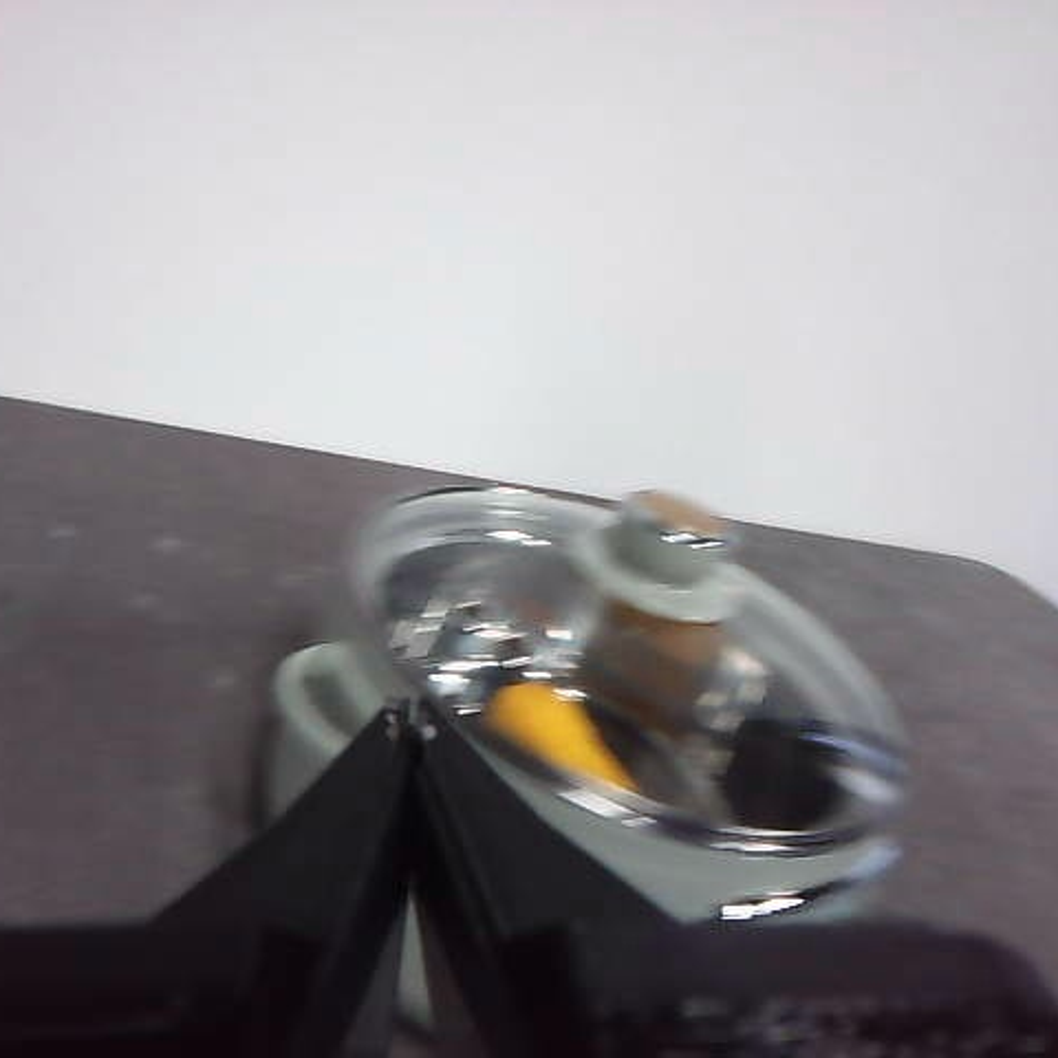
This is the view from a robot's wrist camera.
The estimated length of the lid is 232 millimeters.
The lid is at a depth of 505 millimeters.
